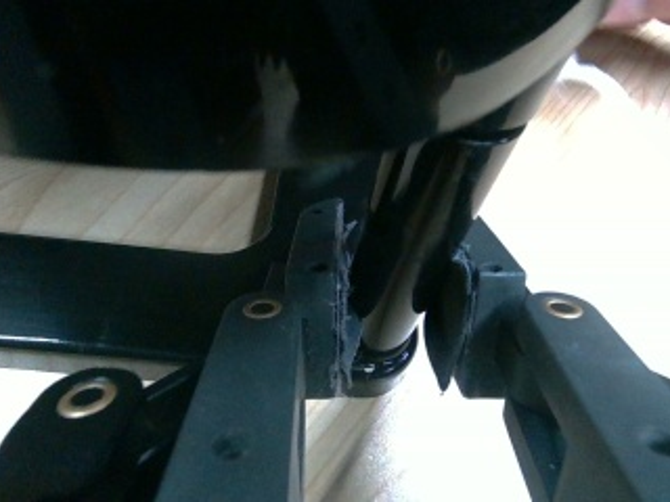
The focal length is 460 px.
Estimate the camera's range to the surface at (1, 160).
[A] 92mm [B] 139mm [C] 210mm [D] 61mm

B

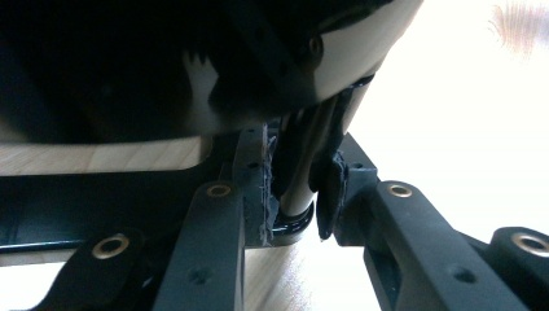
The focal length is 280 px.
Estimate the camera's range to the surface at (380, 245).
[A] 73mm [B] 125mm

A

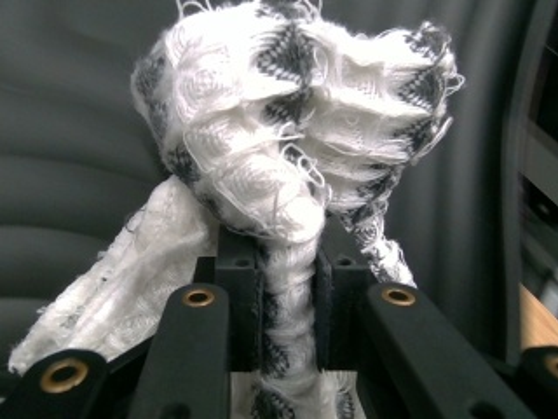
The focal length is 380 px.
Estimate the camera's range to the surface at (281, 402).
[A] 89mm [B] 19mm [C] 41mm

A

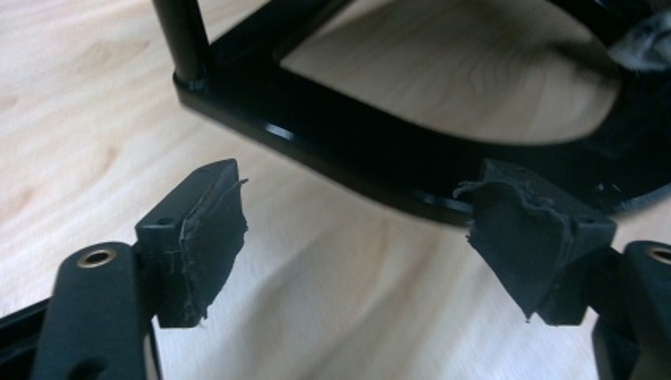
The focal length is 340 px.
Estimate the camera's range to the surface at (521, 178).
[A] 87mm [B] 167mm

A

